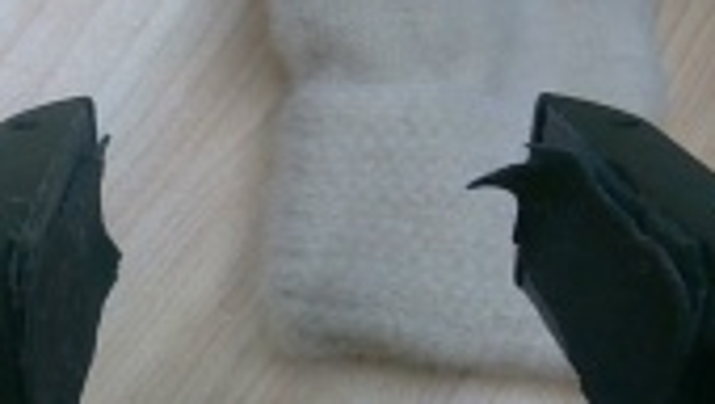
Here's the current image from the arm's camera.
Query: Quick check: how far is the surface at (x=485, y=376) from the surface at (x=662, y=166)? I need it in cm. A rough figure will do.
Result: Approximately 9 cm.
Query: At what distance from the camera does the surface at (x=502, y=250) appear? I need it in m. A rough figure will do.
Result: Approximately 0.17 m.
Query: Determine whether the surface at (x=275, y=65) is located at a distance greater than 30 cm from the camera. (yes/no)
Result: No.
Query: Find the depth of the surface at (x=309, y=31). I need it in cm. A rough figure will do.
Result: Approximately 18 cm.
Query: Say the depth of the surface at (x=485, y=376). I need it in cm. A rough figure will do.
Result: Approximately 17 cm.
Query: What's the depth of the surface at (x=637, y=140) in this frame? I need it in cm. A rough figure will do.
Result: Approximately 10 cm.
